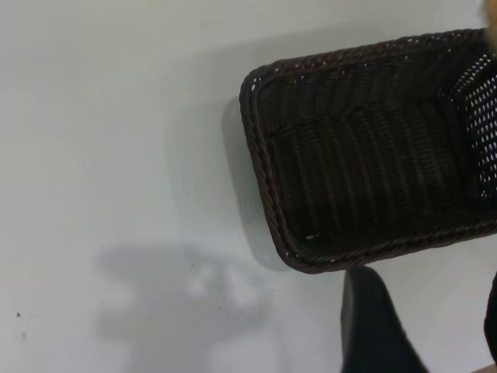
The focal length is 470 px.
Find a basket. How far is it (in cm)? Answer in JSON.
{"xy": [373, 155], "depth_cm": 52.6}
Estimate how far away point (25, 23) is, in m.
0.514
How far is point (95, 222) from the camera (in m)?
0.493
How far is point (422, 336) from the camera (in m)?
0.526
